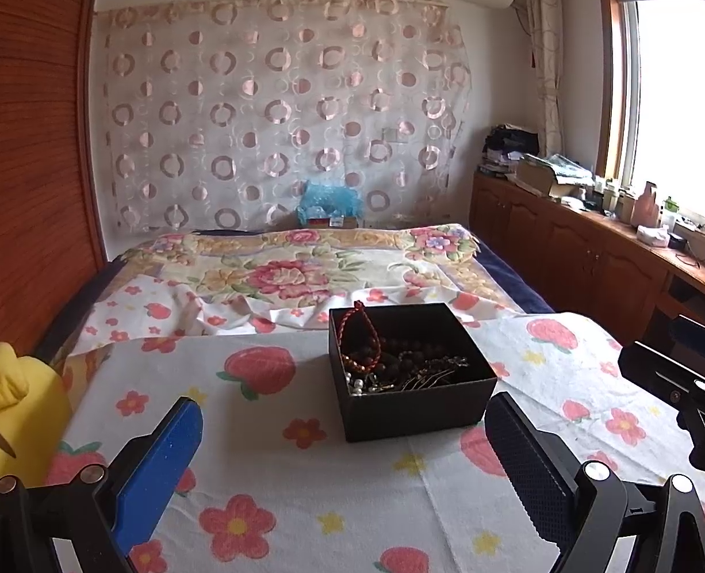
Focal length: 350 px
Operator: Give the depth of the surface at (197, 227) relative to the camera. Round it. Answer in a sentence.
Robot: The z-distance from the camera to the surface at (197, 227) is 2.03 m.
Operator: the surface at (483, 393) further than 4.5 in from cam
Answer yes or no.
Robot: yes
